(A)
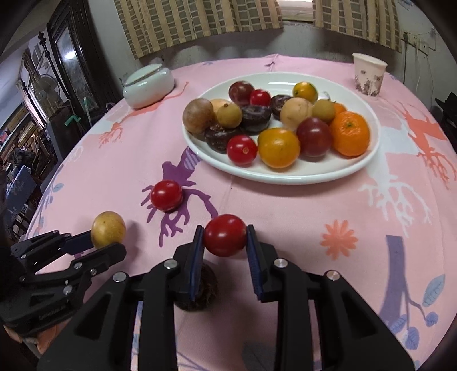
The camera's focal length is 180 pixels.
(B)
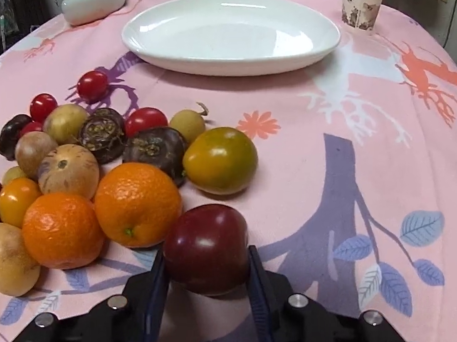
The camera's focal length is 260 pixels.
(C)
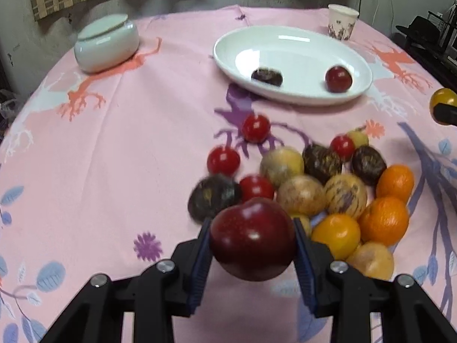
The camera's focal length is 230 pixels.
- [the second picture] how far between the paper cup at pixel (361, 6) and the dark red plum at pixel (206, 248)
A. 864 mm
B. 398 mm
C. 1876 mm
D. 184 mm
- B
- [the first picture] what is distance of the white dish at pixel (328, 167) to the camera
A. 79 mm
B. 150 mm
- B
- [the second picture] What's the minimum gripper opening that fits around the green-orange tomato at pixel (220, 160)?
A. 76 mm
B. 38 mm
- B
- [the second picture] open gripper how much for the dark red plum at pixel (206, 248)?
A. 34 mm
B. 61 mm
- A
